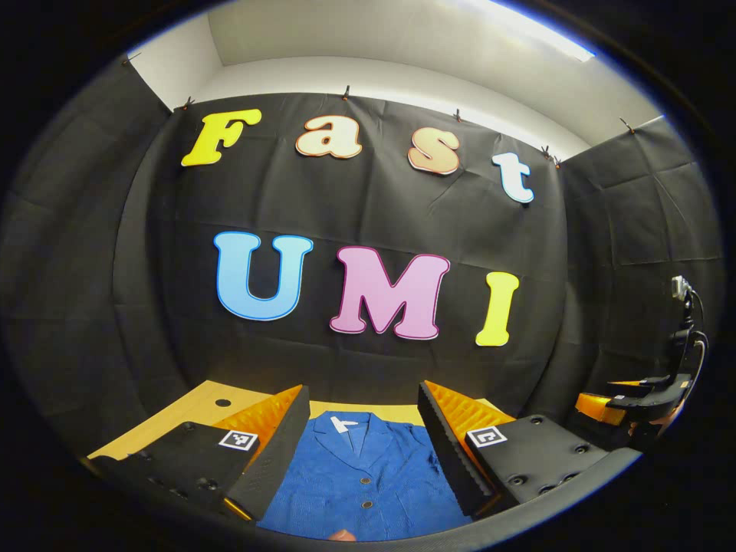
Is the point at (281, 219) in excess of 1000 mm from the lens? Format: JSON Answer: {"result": false}
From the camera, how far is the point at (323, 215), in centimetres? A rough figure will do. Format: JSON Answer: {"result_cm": 75}
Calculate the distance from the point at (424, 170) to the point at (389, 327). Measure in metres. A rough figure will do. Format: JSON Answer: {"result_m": 0.63}
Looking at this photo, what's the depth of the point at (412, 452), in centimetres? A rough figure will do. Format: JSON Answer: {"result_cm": 48}
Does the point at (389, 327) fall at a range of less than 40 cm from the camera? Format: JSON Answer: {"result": false}
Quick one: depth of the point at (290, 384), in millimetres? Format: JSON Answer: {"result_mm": 758}
